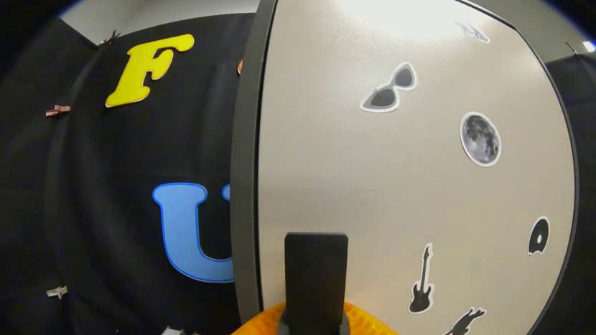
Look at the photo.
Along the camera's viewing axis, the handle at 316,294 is 9.6 centimeters out.
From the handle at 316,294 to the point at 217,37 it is 84.2 centimeters.
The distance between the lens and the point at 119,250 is 51.1 centimeters.
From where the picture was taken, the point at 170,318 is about 49.5 centimeters away.
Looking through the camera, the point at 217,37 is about 64.0 centimeters away.
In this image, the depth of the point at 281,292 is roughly 12.6 centimeters.
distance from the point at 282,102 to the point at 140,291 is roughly 75.2 centimeters
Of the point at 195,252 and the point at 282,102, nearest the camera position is the point at 282,102.
